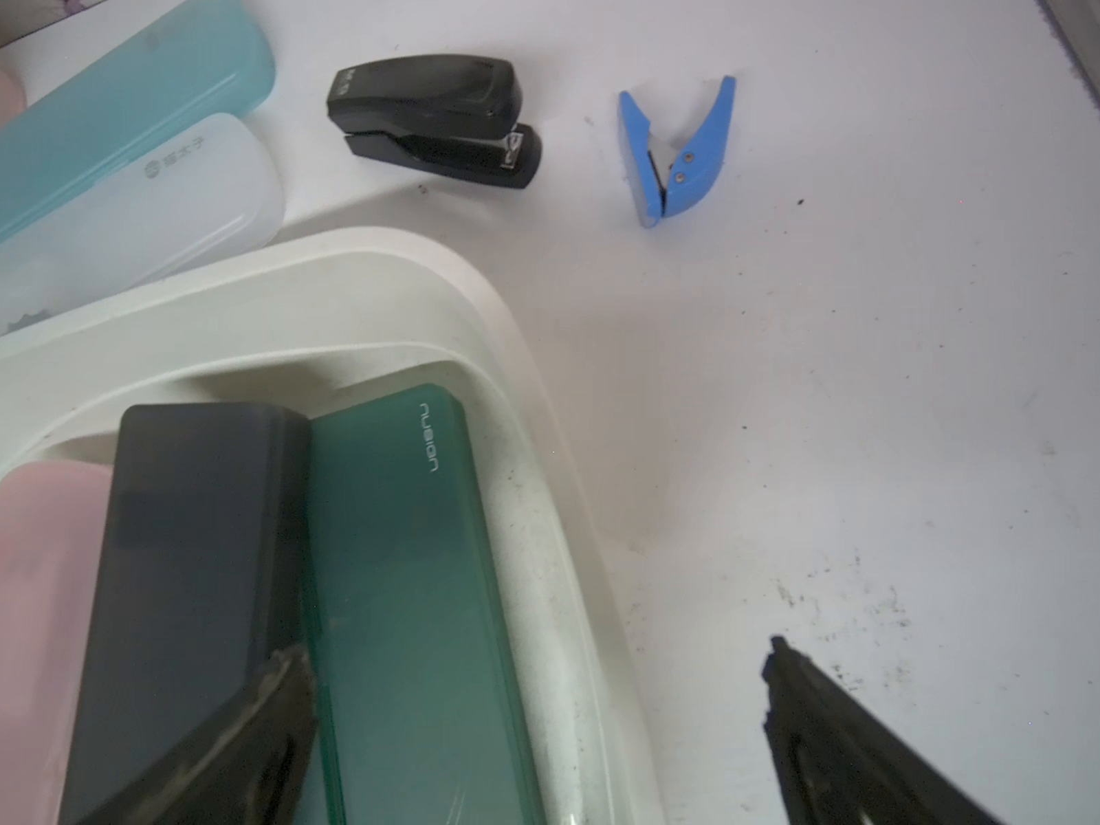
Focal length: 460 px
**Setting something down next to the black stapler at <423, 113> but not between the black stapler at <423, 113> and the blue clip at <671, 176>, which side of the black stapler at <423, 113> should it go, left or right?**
left

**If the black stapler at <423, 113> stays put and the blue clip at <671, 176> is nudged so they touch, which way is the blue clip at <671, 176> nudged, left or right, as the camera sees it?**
left

